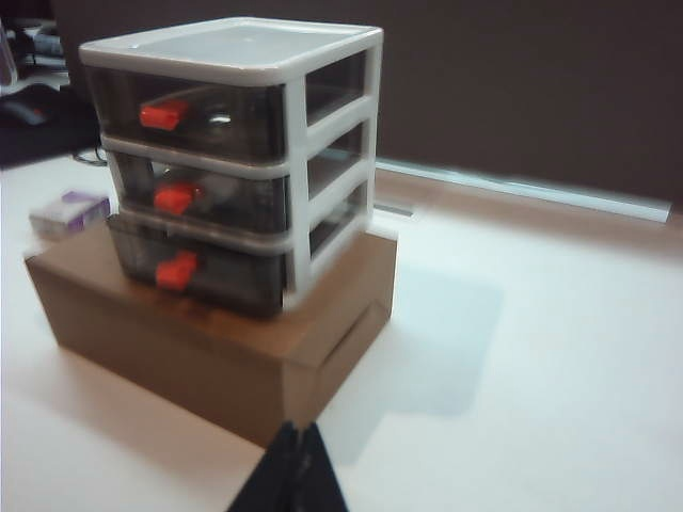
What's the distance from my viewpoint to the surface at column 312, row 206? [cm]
31.1
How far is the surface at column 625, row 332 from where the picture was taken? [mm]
450
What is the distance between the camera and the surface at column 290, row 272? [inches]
12.0
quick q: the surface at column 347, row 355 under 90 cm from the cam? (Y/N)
Y
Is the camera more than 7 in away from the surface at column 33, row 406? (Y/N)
Y
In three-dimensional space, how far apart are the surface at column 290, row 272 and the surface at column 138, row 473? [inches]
6.4
